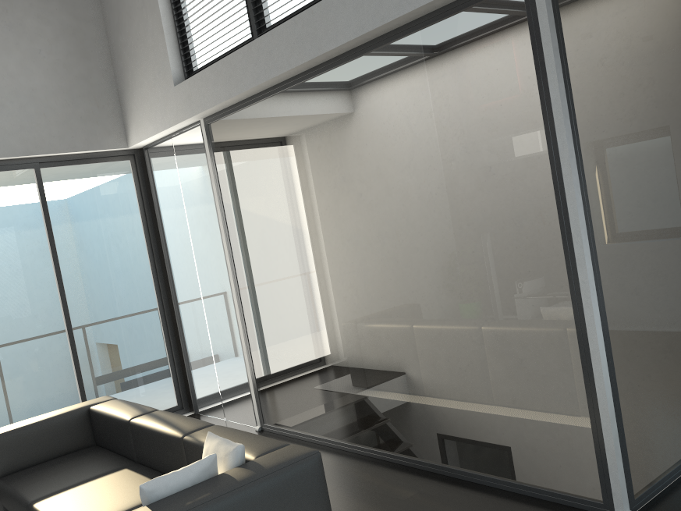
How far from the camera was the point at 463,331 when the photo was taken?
3988 millimetres

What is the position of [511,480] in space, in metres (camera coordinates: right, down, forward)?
(0.96, 1.27, 3.91)

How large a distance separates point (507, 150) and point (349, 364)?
79.0 inches

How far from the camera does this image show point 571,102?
131 inches

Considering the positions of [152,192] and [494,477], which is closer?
[494,477]

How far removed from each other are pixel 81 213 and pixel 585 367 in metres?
4.84

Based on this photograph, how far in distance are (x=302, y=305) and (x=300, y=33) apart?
1.94 metres

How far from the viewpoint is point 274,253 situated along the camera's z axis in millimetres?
5328

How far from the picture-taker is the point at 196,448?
12.0ft

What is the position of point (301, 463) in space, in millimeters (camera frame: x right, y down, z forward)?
(-176, 934, 3104)

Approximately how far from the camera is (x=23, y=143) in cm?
606

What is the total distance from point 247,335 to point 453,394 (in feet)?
7.42

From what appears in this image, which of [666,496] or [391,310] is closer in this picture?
[666,496]

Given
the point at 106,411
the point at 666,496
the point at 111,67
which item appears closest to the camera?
the point at 666,496

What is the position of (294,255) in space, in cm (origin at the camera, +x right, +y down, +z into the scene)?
(-34, 0, 513)

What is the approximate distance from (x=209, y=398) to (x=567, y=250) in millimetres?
4253

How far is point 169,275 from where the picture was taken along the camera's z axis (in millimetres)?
6829

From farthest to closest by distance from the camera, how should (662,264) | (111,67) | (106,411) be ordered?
(111,67) > (106,411) > (662,264)

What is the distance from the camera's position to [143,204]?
6.85 metres

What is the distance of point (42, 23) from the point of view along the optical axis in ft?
20.4

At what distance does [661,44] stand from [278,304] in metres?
3.15

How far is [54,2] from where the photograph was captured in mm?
6314

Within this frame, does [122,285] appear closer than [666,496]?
No
